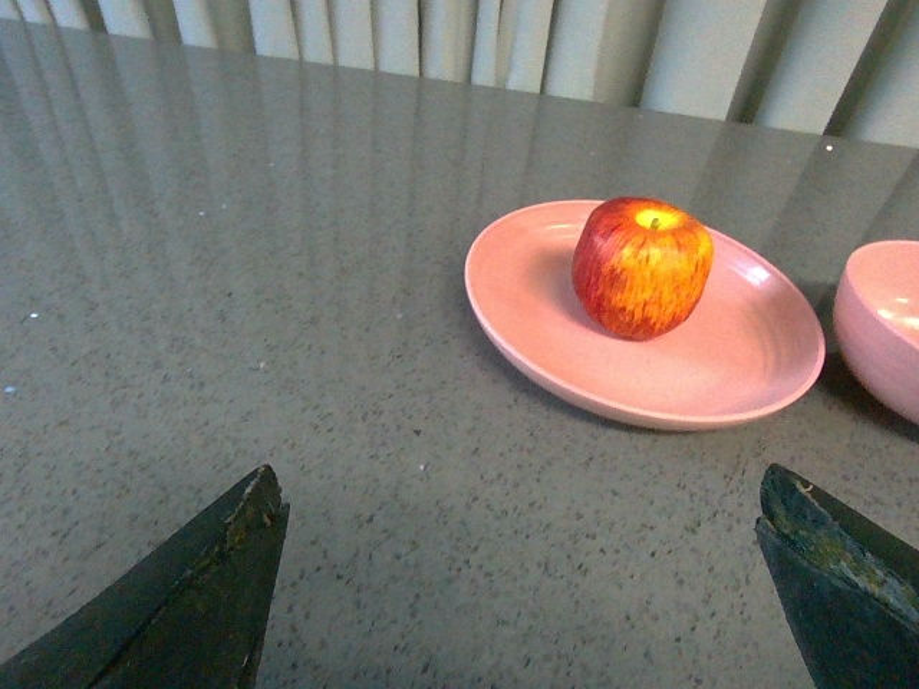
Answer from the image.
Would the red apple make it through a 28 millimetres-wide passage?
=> no
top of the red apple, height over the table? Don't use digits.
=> seventy-one millimetres
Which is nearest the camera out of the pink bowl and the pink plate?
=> the pink bowl
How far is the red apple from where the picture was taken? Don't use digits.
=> two hundred seventy-nine millimetres
